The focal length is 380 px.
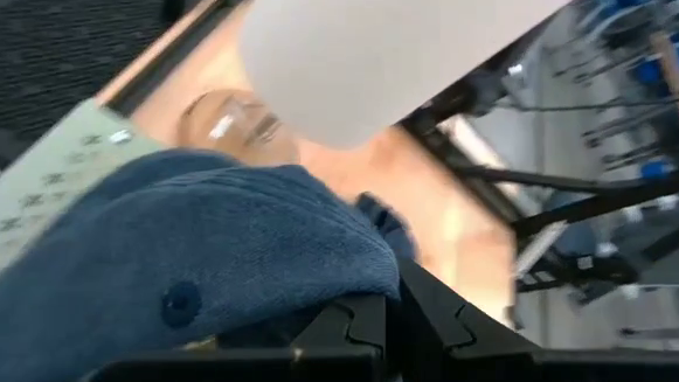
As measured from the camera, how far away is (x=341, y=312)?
7.0 centimetres

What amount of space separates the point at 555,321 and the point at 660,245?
1.992 m

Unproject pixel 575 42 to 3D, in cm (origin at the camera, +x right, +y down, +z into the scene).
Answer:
(290.2, -182.5, 458.3)

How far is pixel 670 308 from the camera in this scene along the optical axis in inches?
129.49

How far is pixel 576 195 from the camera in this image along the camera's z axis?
0.782 meters

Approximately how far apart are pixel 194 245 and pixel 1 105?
2.255 ft

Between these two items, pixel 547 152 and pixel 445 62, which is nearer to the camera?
pixel 445 62

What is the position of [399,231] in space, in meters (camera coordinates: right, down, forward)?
(0.083, 0.057, 0.523)

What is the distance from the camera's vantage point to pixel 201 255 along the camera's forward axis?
95 millimetres

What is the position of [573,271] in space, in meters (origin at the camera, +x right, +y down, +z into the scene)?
(0.602, 0.208, 0.947)

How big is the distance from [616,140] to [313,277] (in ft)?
18.159

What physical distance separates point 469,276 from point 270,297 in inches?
26.62

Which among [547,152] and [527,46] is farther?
[547,152]

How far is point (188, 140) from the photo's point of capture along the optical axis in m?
0.404

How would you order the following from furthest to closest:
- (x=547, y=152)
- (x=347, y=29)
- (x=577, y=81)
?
(x=577, y=81) > (x=547, y=152) > (x=347, y=29)

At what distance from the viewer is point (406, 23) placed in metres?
0.249

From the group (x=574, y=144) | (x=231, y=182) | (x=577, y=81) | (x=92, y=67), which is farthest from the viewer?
(x=577, y=81)

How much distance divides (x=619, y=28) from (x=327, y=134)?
17.612 ft

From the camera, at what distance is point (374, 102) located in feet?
1.017

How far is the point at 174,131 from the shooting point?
406 millimetres

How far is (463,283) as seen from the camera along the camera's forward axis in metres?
0.678

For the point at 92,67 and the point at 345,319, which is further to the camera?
the point at 92,67

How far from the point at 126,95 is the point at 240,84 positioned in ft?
0.460
